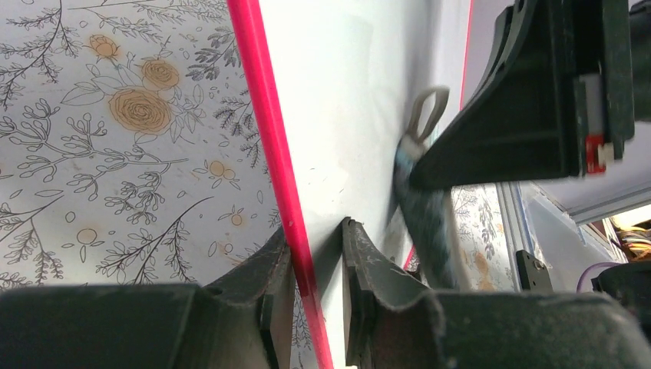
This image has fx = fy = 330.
Prompt: How far is point column 434, row 286 from me, looking through this camera?
[a] 197 millimeters [b] 85 millimeters [c] 129 millimeters [d] 55 millimeters
Response: a

Prompt: Depth-wise, point column 544, row 300 or point column 73, row 233: which comes first?
[a] point column 73, row 233 [b] point column 544, row 300
Response: b

Prompt: If you measured straight from point column 357, row 80 to point column 407, row 61 with a ruler, what would you get?
[a] 73 millimeters [b] 27 millimeters [c] 45 millimeters
Response: a

Prompt: Taking depth into account, what's the distance between point column 417, row 78 and point column 65, row 239?
[a] 226 millimeters [b] 143 millimeters [c] 565 millimeters [d] 357 millimeters
Response: a

